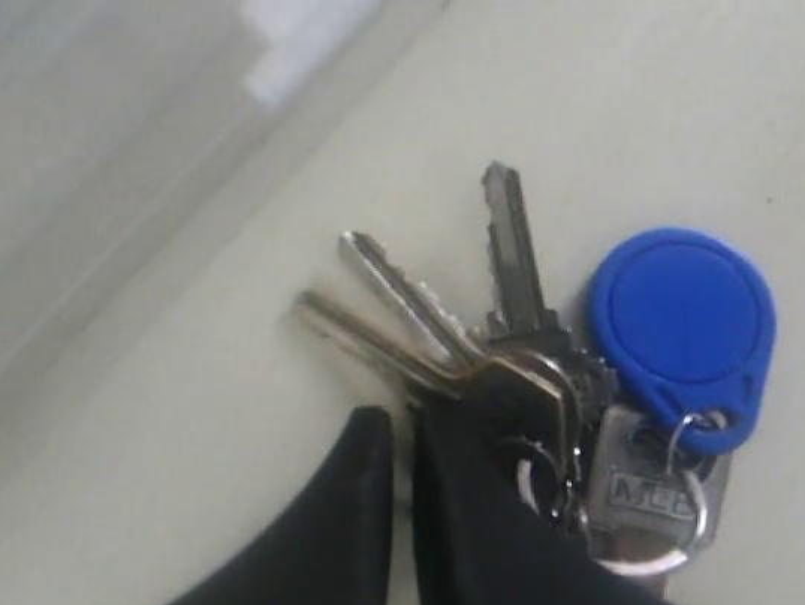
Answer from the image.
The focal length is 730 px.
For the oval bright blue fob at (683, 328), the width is 2.9 cm.
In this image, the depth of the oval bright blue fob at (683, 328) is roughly 12.0 cm.
